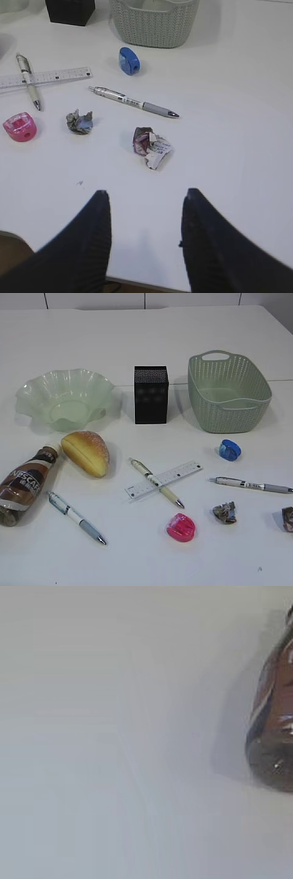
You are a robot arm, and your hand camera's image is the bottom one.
For this image, is point <17, 785> less than 0.2 meters away from the camera? True or false?
=> False.
How far from the camera would you say point <69, 606> is?
=> 0.524 meters.
What's the straight distance from point <17, 785> over to point <152, 753>?
=> 0.091 meters.
Given point <152, 753> and point <59, 629>, return the one farther from the camera.
=> Point <59, 629>.
Is point <232, 653> set back farther from the camera than point <39, 776>? True or false?
=> True.
Checking: how far is point <69, 606> from point <119, 738>?
=> 0.147 meters.
Measure point <39, 776> to point <59, 629>, straight line.
=> 0.144 meters.
What's the z-distance of point <119, 738> from the camera?
=> 0.433 meters.
